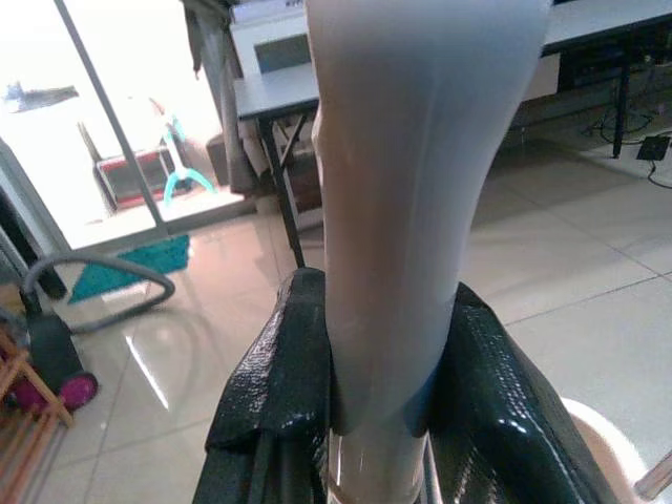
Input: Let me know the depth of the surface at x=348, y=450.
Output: The camera is separated from the surface at x=348, y=450 by 7.8 centimetres.
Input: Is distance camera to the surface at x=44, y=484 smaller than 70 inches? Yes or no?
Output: Yes
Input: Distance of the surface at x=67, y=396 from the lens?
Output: Along the camera's viewing axis, the surface at x=67, y=396 is 113.5 centimetres out.
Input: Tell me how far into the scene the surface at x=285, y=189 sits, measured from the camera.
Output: The surface at x=285, y=189 sits 101.2 centimetres from the camera.
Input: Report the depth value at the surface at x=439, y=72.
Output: Looking through the camera, the surface at x=439, y=72 is about 5.3 centimetres away.
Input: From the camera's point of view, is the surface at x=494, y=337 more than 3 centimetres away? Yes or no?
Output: Yes
